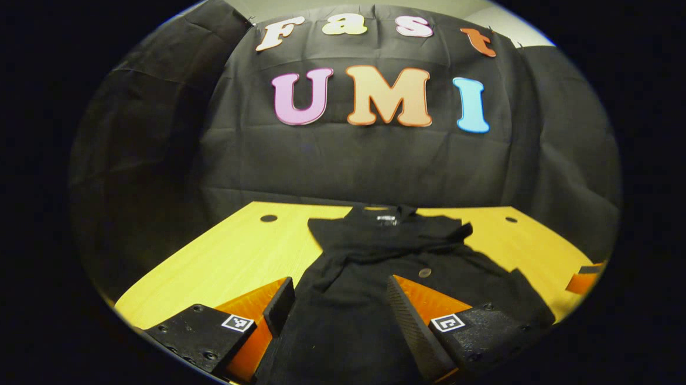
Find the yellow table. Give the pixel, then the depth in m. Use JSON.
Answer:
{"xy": [232, 259], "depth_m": 0.281}

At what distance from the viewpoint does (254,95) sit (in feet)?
2.290

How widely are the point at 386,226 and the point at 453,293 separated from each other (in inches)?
9.54

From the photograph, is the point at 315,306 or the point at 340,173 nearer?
the point at 315,306

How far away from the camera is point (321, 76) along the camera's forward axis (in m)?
0.626

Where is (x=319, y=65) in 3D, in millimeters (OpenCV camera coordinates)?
(-101, -622, 615)

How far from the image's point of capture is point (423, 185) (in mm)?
671

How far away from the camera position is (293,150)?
0.724m

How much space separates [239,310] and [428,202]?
28.77 inches

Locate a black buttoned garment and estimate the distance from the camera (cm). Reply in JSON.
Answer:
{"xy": [349, 306], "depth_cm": 19.9}

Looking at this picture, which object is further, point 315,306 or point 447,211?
point 447,211

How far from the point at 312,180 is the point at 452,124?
618mm

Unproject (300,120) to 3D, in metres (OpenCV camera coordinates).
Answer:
(-0.176, -0.337, 0.694)

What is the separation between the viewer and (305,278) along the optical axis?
0.249 m

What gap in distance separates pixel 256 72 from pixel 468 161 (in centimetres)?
108.2

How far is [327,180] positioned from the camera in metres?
0.731

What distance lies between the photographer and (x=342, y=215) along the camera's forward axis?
52.8 centimetres

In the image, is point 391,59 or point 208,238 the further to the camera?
point 391,59

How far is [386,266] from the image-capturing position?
0.274 metres
